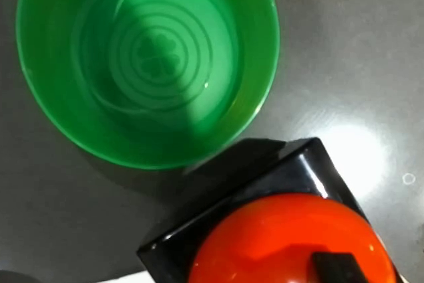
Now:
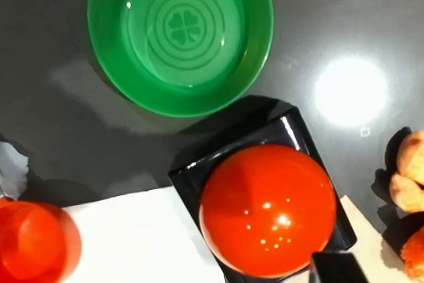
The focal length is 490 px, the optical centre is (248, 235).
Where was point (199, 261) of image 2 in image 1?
out of view
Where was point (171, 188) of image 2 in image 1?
[146, 272]
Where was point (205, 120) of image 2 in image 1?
[192, 176]
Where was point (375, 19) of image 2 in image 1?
[408, 33]
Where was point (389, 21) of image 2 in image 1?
out of view
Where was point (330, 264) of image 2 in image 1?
on the gripper
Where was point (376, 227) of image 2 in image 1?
out of view
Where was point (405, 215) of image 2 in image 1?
out of view
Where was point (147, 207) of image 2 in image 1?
out of view
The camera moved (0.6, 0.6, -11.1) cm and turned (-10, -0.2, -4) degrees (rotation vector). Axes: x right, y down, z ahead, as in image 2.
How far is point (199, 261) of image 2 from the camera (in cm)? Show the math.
Same point in image 1: out of view, so can't triangulate
Estimated depth ≈ 42.6 cm
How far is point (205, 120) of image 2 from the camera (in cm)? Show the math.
Same point in image 1: (192, 176)
Lens distortion: small
With the camera's turn undone = (192, 176) rotated by (10, 0.2, 4) degrees = (199, 83)
Parallax in y = 83 - 120 = -37 px
Pixels from centre = 83 - 235 = -152 px
Depth = (focal length × move down - pixels from centre × move ahead) / parallax = (490 × 0.6 - (-152) × (-11.1)) / (-37) = (294 - 1687.2) / (-37) = -1393.2 / (-37) = 37.7 cm
